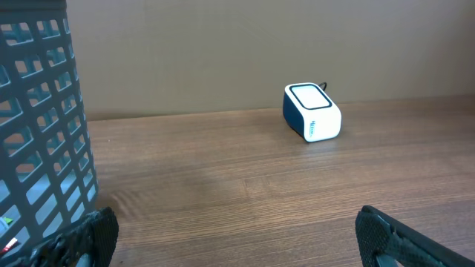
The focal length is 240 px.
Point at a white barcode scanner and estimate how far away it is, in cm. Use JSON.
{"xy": [312, 114], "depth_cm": 47.6}
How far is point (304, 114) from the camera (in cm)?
47.5
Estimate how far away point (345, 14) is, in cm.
57.2
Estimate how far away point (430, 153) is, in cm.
46.0
